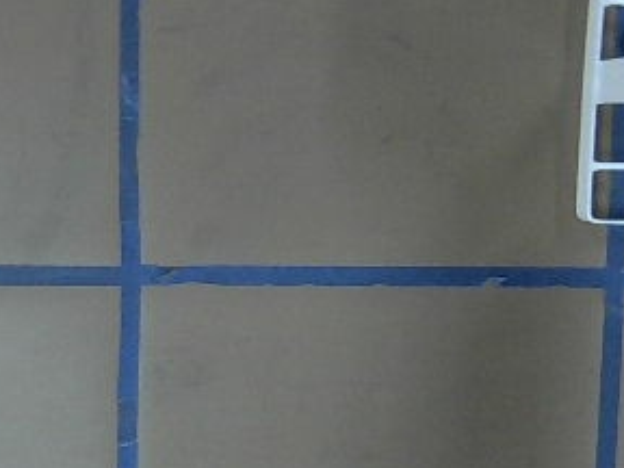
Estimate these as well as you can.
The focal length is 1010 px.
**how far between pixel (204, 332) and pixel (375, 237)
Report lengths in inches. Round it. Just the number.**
4

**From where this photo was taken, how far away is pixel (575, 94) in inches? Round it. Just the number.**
20

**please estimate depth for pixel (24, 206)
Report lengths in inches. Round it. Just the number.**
19

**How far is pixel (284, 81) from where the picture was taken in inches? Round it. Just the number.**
19

